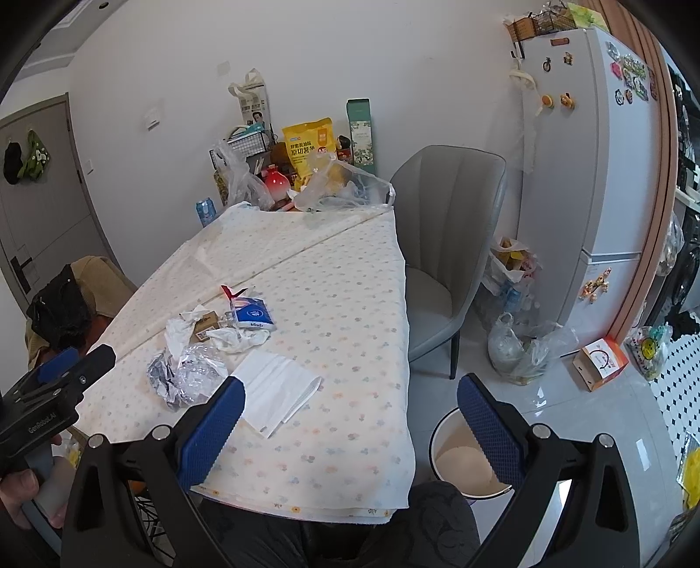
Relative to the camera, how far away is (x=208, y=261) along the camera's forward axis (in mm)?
620

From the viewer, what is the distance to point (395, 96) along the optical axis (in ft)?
2.87

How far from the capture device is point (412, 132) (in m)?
0.97

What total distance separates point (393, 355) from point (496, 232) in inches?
46.88

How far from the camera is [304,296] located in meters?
0.44

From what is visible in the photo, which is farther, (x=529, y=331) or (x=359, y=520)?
(x=529, y=331)

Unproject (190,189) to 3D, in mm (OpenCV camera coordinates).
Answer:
(-842, -582, 1153)

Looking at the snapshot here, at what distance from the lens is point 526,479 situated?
0.151 ft

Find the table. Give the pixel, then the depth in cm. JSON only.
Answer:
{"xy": [350, 306], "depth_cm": 40.7}

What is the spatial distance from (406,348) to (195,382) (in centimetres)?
28.2

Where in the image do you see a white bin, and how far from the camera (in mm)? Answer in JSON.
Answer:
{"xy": [464, 463], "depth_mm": 612}

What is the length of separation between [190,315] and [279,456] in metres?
0.26

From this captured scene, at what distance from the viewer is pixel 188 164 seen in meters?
1.07

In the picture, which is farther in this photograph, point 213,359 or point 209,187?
point 209,187

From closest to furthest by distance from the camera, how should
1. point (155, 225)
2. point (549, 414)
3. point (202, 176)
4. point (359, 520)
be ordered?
1. point (359, 520)
2. point (549, 414)
3. point (202, 176)
4. point (155, 225)

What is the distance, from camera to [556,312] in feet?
3.00

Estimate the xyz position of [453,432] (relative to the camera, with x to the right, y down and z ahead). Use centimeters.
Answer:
(27.5, 35.5, 61.8)

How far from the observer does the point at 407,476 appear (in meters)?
0.22

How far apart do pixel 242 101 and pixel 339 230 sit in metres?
0.80
